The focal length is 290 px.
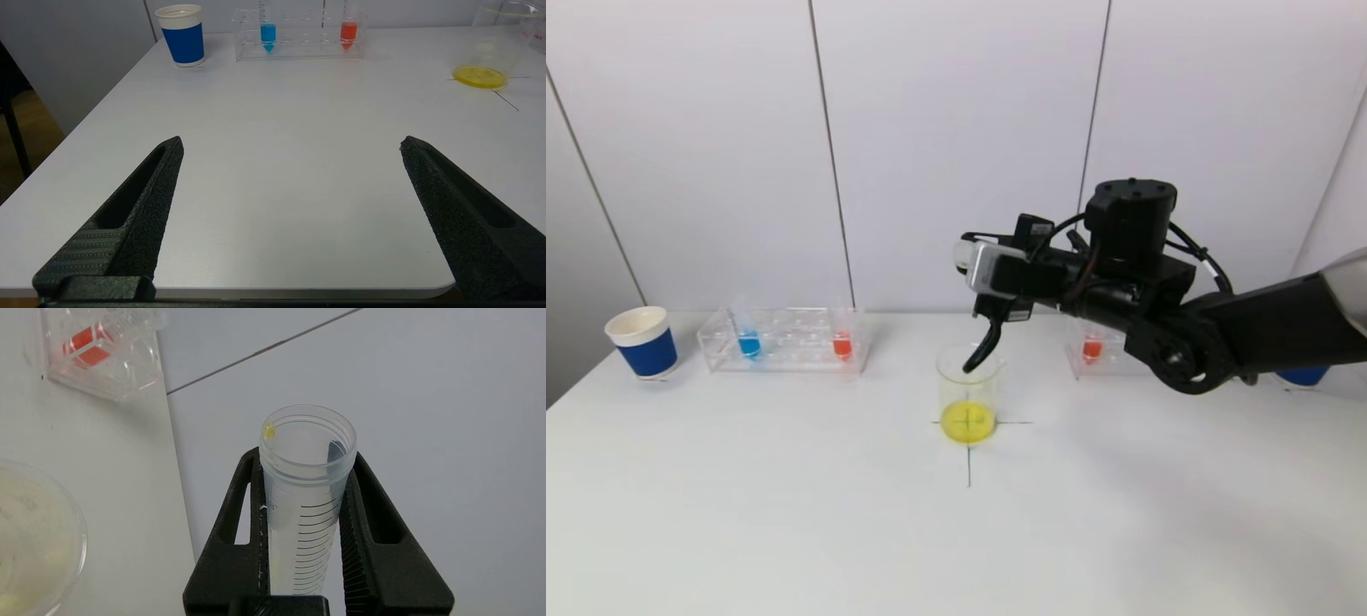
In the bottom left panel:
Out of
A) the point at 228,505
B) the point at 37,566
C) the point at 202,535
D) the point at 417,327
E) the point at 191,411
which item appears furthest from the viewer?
the point at 191,411

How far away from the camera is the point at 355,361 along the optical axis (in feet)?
1.21

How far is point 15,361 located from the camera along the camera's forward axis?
25.9 cm

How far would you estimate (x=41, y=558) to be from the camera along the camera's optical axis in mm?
230

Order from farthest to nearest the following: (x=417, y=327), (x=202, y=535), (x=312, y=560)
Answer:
(x=202, y=535) → (x=417, y=327) → (x=312, y=560)

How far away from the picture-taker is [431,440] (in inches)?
12.84

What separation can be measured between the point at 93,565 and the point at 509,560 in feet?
1.33

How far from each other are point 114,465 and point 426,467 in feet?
1.14

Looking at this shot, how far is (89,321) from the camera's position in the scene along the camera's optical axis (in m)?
0.32

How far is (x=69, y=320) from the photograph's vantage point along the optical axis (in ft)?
1.03

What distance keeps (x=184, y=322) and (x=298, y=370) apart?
0.715 feet

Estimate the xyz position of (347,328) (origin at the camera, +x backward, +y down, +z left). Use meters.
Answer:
(-0.376, -0.173, -0.096)

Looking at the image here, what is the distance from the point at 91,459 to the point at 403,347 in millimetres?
373

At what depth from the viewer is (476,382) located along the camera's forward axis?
0.32m

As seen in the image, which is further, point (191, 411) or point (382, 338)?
point (191, 411)

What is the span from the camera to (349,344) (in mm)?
373

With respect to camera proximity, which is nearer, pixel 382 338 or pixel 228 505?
pixel 228 505

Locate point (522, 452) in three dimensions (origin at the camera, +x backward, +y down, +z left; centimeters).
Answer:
(-29.6, -1.0, -25.9)

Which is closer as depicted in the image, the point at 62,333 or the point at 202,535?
the point at 62,333

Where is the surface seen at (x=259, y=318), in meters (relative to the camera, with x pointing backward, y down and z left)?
(-0.423, -0.207, 0.020)

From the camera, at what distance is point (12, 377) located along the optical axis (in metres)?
0.25

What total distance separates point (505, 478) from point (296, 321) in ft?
1.03

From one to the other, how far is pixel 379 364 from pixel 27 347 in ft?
1.21
